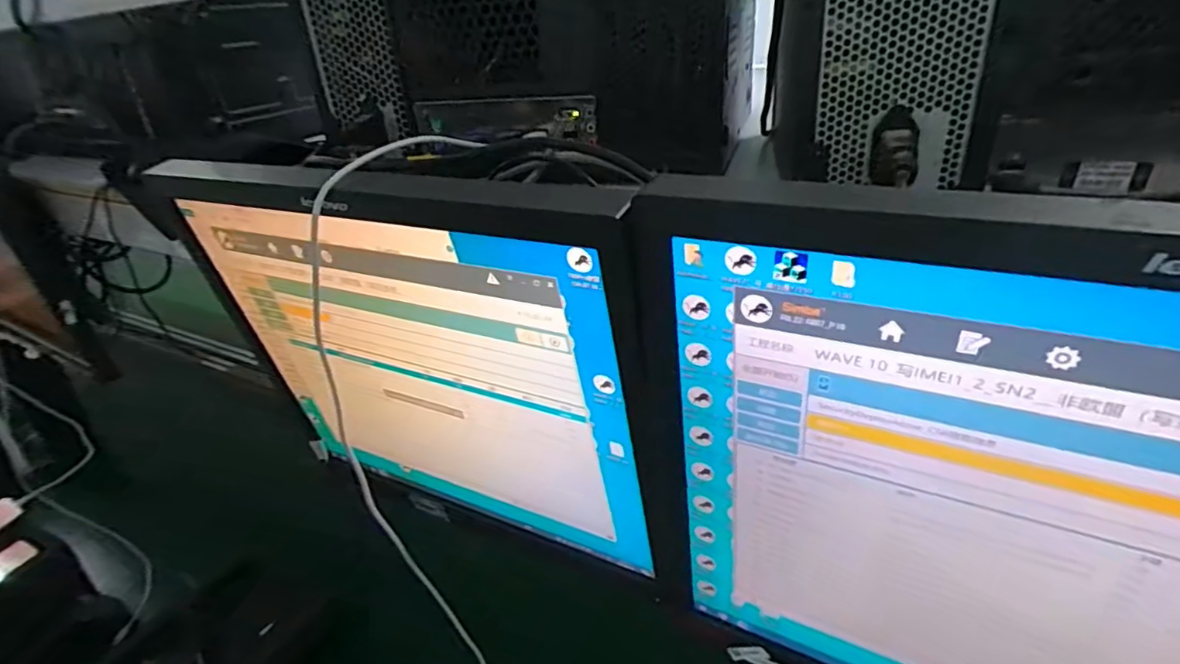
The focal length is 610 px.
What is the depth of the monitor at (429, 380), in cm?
45.0
